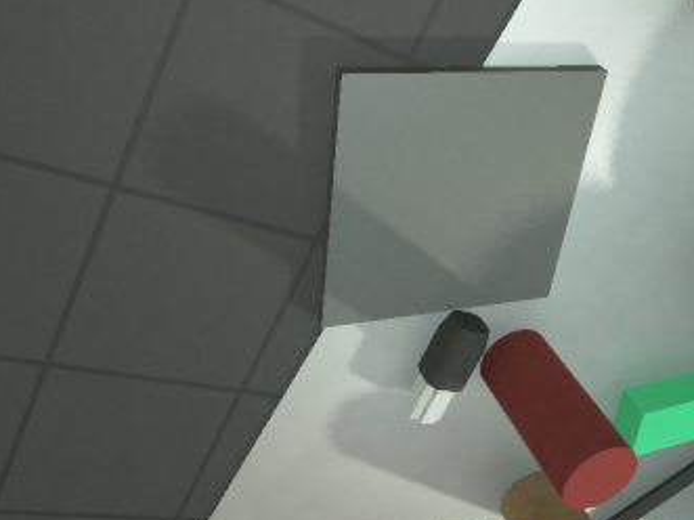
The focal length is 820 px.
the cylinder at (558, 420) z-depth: 239 millimetres
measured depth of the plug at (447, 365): 250 millimetres
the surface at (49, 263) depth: 207 millimetres
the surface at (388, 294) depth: 240 millimetres
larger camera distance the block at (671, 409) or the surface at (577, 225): the block at (671, 409)
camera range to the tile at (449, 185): 225 millimetres
